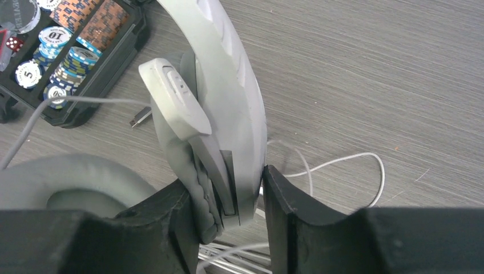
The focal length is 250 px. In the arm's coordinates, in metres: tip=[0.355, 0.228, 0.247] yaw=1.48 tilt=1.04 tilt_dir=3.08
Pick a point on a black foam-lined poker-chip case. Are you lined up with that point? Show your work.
Black foam-lined poker-chip case: at (69, 117)
Going straight down, the gripper lands at: (234, 169)
Offset right in the image ≈ -0.244 m
Offset up in the image ≈ 0.082 m
Image right, in the arm's axes = (cos(yaw), sin(yaw)) = (cos(1.48), sin(1.48)) = (0.091, 0.996)
Image up, in the arm's axes = (-sin(yaw), cos(yaw)) = (-0.996, 0.091)
Move = offset right × image right + offset up × image up = -0.244 × (0.091, 0.996) + 0.082 × (-0.996, 0.091) = (-0.104, -0.236) m
Goal = tip + move = (0.355, 0.228) + (-0.104, -0.236) = (0.251, -0.008) m
Length of the move = √((-0.104)² + (-0.236)²) = 0.258 m
Lined up (within 0.02 m)? 0.258 ≥ 0.02, so no
